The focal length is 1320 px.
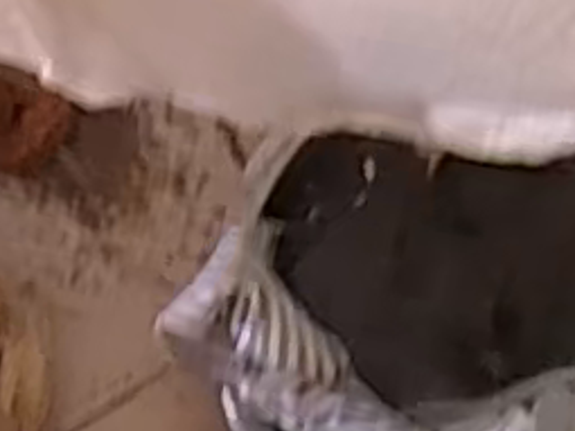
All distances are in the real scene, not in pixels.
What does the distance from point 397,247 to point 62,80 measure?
0.240 m

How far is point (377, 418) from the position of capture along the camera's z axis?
26.71 inches

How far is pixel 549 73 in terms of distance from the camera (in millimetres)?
530

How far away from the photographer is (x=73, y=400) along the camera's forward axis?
0.771 meters

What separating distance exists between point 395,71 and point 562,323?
0.219m

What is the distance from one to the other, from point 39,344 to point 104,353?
4.4 cm

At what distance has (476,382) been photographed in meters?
0.706

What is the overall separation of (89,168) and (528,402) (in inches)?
12.29

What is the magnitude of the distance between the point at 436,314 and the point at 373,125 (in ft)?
0.369

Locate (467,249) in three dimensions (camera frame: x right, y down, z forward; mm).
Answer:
(101, 19, 764)

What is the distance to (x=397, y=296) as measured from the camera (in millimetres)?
734

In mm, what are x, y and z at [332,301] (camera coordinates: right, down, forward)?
(24, 47, 723)

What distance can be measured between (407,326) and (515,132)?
0.125 m

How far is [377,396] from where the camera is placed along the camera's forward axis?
687mm

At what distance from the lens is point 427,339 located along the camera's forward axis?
0.720 meters

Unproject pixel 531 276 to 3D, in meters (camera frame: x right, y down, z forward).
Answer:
(0.136, 0.035, 0.761)

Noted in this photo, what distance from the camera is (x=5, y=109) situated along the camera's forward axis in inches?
31.92

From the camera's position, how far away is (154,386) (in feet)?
2.556
